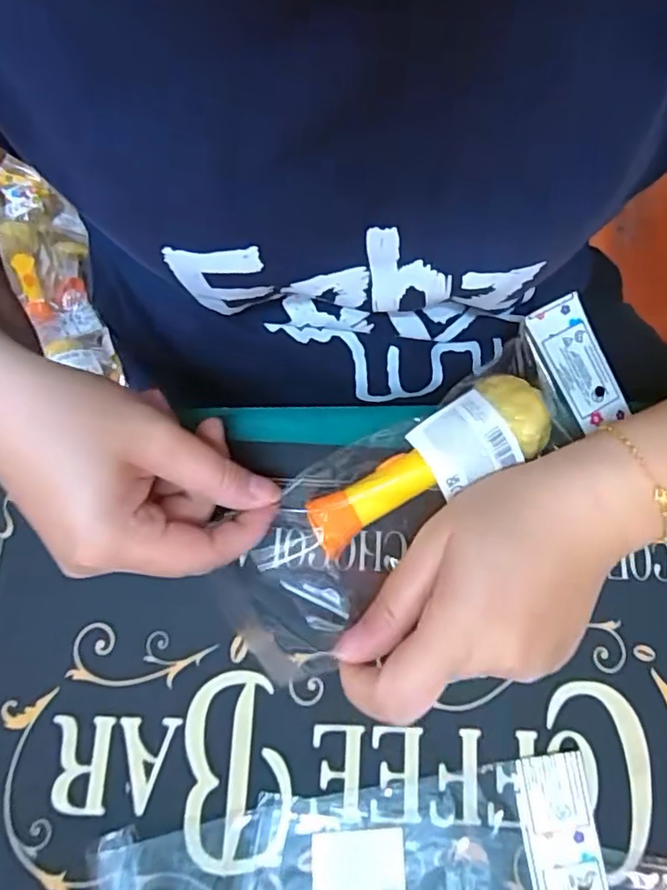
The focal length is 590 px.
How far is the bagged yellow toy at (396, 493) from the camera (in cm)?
28.0
